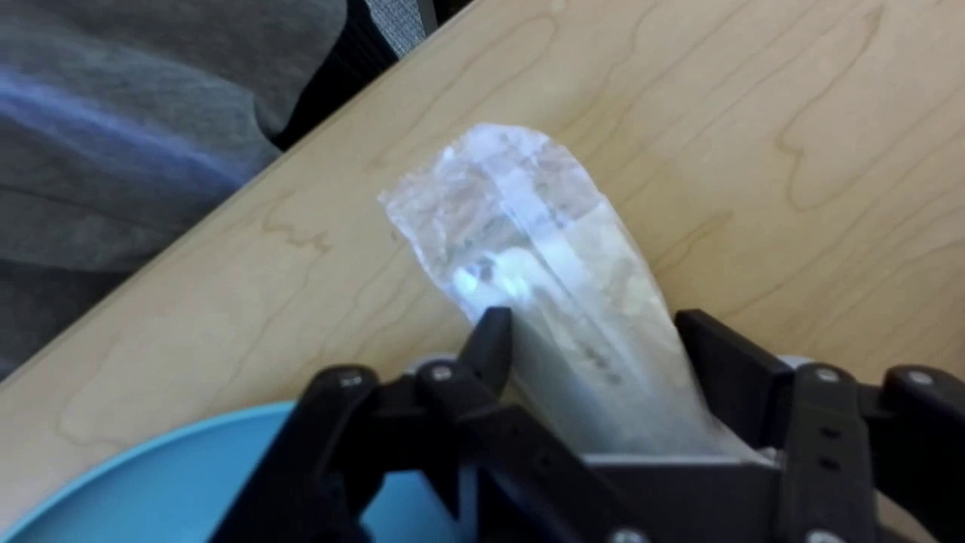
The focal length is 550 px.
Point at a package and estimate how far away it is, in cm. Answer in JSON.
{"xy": [565, 280], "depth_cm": 15.2}
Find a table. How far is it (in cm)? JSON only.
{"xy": [791, 150], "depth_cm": 17.5}
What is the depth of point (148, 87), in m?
0.145
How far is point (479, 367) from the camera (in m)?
0.127
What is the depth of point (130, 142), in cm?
15.4
